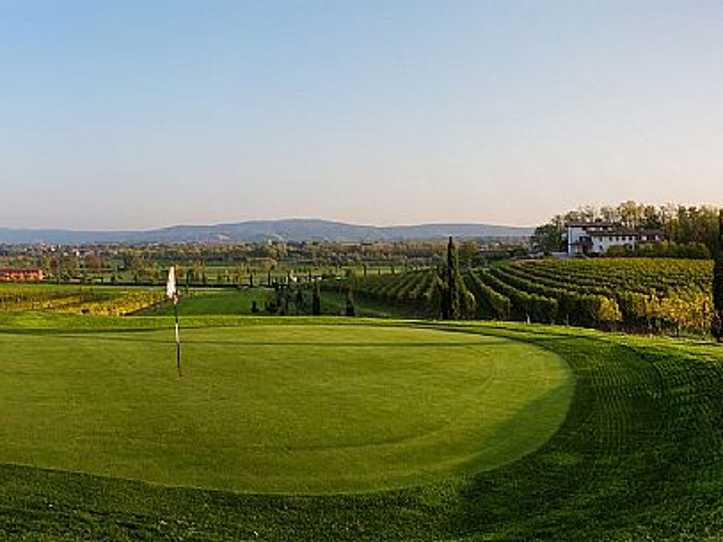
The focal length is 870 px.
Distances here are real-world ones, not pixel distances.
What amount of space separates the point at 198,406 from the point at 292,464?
400 cm

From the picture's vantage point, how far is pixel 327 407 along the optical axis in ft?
54.4

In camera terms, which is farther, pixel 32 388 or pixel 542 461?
pixel 32 388

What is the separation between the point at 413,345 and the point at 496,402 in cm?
842

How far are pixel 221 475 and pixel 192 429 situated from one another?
2448 mm

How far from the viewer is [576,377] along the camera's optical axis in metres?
21.6

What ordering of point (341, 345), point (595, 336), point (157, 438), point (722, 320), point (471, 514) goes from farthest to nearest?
point (722, 320) > point (595, 336) > point (341, 345) > point (157, 438) > point (471, 514)

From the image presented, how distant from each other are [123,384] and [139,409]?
2.56 metres

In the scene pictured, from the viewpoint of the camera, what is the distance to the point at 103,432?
1438cm

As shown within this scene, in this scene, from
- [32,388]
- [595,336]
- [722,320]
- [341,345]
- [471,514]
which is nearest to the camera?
[471,514]

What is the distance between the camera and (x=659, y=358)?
24.1 meters

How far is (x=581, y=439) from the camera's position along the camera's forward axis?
15700 mm

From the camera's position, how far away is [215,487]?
12.0 m

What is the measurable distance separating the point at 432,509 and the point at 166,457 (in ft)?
13.6

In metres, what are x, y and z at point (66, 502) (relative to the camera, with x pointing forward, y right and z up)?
(11.18, -3.87, -3.02)

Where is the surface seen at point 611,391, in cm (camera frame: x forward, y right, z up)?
(1991, 556, -271)

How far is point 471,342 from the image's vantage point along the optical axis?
28.1m

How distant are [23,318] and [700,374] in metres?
28.4

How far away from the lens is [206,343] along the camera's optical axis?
26421 mm

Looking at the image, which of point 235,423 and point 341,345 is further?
point 341,345

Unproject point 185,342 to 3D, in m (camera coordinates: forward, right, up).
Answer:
(27.25, -5.59, -2.25)

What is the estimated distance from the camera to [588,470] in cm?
1404
